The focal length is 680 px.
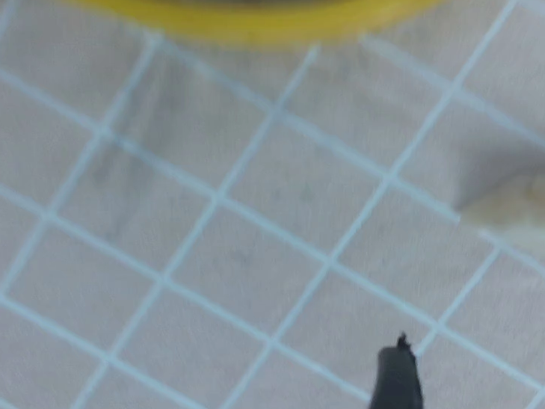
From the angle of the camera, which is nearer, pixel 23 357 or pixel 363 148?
pixel 363 148

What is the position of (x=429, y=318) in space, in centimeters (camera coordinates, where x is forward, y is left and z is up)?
(23.9, -5.6, -4.1)

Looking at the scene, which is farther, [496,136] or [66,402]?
[66,402]

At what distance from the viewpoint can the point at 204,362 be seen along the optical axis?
0.818ft

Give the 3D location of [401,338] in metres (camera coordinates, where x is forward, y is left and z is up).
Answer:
(0.241, -0.047, -0.048)

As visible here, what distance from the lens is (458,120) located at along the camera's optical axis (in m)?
0.227

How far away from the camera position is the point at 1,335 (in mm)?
255

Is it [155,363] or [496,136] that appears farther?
[155,363]

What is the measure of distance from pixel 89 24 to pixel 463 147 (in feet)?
0.434

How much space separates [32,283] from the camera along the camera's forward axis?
0.250 m

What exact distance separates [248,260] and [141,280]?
0.039m

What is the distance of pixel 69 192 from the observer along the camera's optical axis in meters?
0.244

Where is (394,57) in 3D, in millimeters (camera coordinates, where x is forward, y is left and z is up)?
(226, -41, 49)

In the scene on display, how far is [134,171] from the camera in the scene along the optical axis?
0.788 feet

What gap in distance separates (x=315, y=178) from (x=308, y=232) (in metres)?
0.019

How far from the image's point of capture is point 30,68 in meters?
0.238

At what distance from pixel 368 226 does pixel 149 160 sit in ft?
0.261

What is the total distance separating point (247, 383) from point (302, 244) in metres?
0.057

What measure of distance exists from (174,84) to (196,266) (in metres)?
0.064

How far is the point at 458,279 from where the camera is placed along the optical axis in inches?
9.26

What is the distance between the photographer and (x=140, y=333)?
25.0 centimetres
